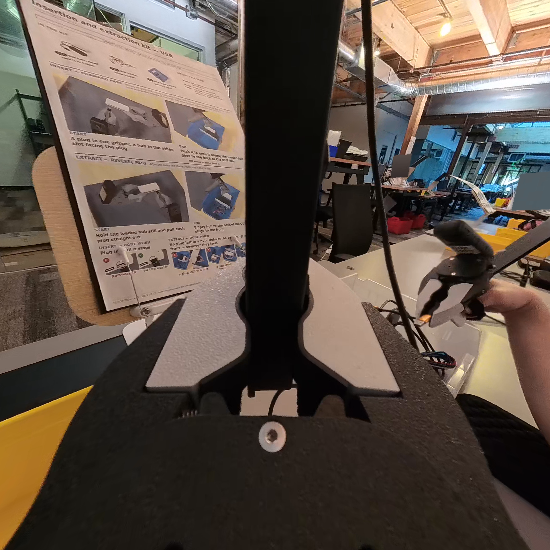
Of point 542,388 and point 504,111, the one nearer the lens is point 542,388.
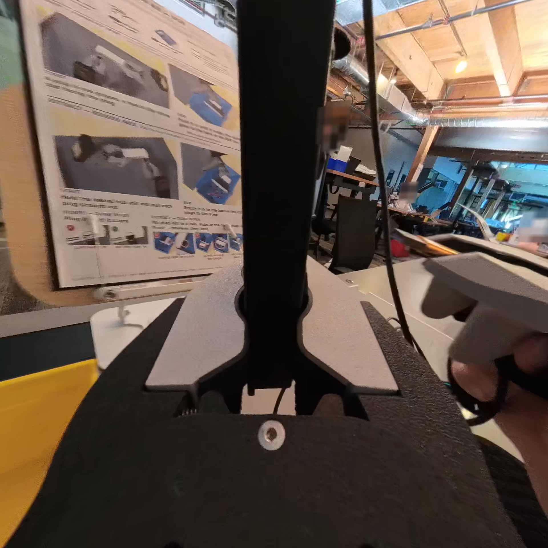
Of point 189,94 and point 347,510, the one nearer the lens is point 347,510.
